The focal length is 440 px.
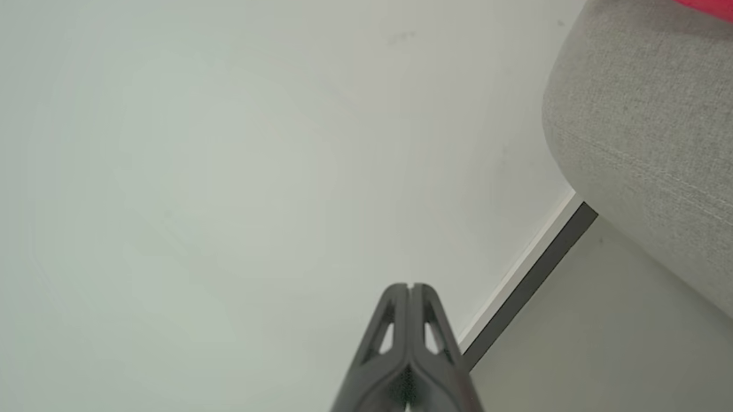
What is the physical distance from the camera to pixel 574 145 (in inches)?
13.49

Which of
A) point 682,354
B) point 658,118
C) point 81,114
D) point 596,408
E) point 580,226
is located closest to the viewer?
point 658,118

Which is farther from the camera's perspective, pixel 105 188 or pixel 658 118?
pixel 105 188

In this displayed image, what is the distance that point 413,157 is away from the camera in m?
0.671

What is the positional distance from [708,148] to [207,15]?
0.576 metres

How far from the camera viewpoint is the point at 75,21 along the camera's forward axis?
0.591 metres

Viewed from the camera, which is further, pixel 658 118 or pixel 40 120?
pixel 40 120

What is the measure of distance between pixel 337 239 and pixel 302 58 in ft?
0.886

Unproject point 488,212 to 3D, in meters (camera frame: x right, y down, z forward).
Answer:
(0.202, 0.009, 0.710)

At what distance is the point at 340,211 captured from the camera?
2.283ft

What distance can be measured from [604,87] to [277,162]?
1.536 ft

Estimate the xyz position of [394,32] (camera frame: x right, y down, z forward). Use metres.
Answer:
(0.038, -0.230, 0.609)

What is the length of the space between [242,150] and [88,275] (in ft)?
1.085

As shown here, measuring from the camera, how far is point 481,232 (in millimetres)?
722

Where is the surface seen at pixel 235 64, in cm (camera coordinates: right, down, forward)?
(-17.1, -18.4, 61.5)

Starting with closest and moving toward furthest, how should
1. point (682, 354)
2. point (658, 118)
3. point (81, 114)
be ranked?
point (658, 118)
point (682, 354)
point (81, 114)

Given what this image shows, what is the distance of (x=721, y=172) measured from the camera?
0.640ft

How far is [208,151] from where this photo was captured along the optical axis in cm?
65.3

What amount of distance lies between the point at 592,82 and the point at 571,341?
480mm

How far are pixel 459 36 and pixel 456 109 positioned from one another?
0.314 ft

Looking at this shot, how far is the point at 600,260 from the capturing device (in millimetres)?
674

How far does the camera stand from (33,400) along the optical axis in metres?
0.794

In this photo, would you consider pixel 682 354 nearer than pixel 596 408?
Yes
